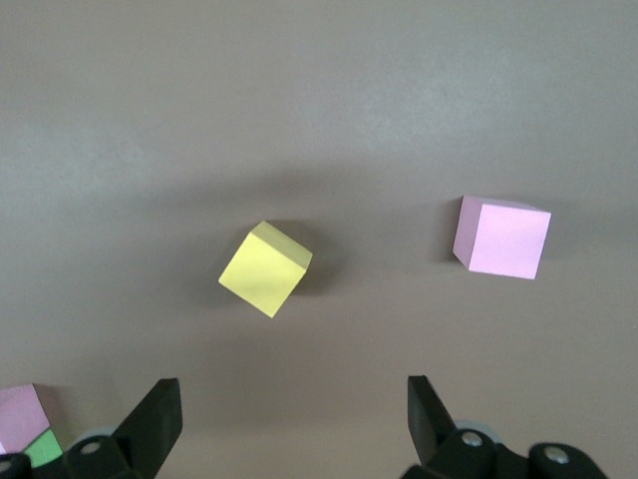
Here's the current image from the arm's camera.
Q: distance from camera to the yellow block at x=264, y=270? (Unit: cm)
A: Approximately 35.9 cm.
Q: Depth estimate for the loose pink block at x=500, y=239, please. (Unit: cm)
A: That's 33.2 cm.
Q: What's the camera's distance to the surface at x=418, y=398? (Unit: cm)
A: 13.2 cm.
Q: Which is closer to the camera if you compare the surface at x=335, y=451 and the surface at x=553, y=88?
A: The surface at x=553, y=88 is closer to the camera.
Q: How far away from the viewer does the surface at x=490, y=126 sit? (Unit: cm)
A: Maybe 36.9 cm.
Q: I want to know how far the surface at x=209, y=149 is from the camera. (Unit: cm)
A: About 39.7 cm from the camera.
